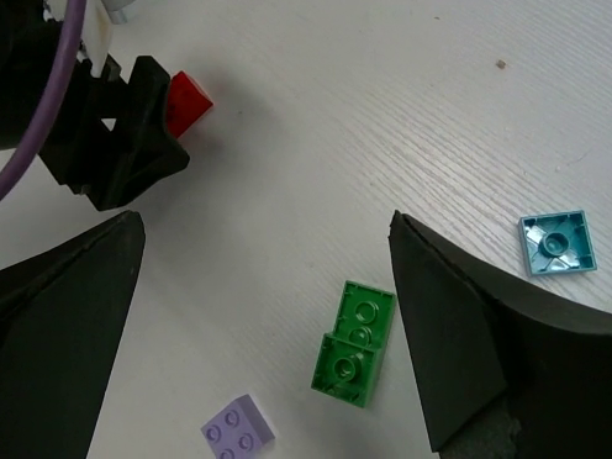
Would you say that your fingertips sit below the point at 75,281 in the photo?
no
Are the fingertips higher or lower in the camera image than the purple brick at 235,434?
higher
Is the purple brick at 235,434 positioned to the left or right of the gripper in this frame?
left
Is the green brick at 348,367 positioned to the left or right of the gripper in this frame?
right
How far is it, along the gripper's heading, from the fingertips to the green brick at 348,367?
around 0.9 centimetres
